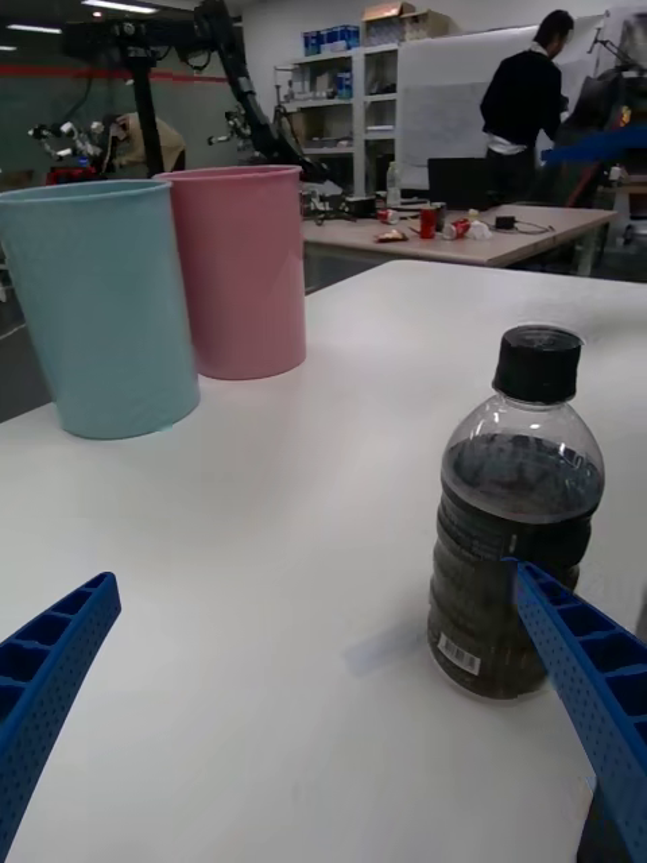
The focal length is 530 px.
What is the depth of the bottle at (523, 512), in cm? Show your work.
Physical size ≈ 6.4 cm
Edge pixels: (441, 489), (590, 532)
Size in the image = √((590 − 441)² + (532 − 489)²) = 155 px
Depth = focal length × physical size ÷ size in the image = 530 × 6.4 ÷ 155 = 21.9 cm
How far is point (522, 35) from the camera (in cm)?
498.9
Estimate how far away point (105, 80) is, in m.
7.05
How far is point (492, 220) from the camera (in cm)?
213.2
